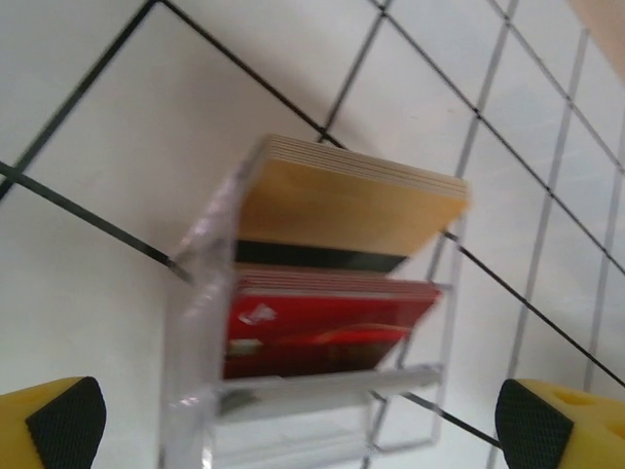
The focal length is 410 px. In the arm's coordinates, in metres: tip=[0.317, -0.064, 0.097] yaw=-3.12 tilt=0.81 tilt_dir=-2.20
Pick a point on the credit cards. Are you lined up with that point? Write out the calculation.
Credit cards: pixel (327, 321)
Where the gripper would land if lowered vertically: (238, 377)
Error right in the picture ≈ 0.033 m
Error up in the picture ≈ 0.016 m
Picture right, in the arm's axes = (cos(yaw), sin(yaw)) = (cos(-3.12), sin(-3.12)) = (-1.000, -0.022)
Picture up, in the arm's axes = (-sin(yaw), cos(yaw)) = (0.022, -1.000)
Move = error right * picture right + error up * picture up = 0.033 * (-1.000, -0.022) + 0.016 * (0.022, -1.000) = (-0.033, -0.017) m
New position = tip + move = (0.317, -0.064) + (-0.033, -0.017) = (0.284, -0.081) m
Distance to move = sqrt((-0.033)^2 + (-0.017)^2) = 0.037 m
Lined up (within 0.02 m)? 0.037 >= 0.02, so no
